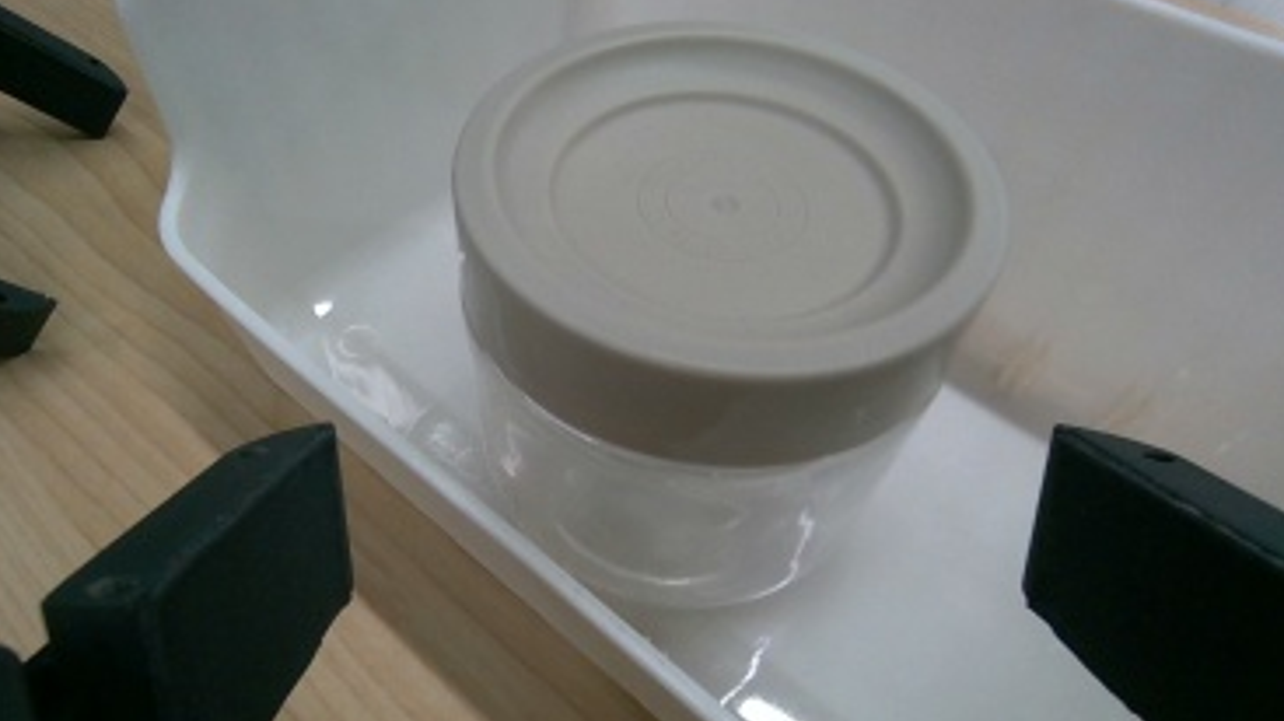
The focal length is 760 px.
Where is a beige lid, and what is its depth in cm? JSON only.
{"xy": [729, 208], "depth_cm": 11.4}
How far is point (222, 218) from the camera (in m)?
0.171
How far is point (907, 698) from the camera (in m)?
0.154
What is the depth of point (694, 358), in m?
0.088
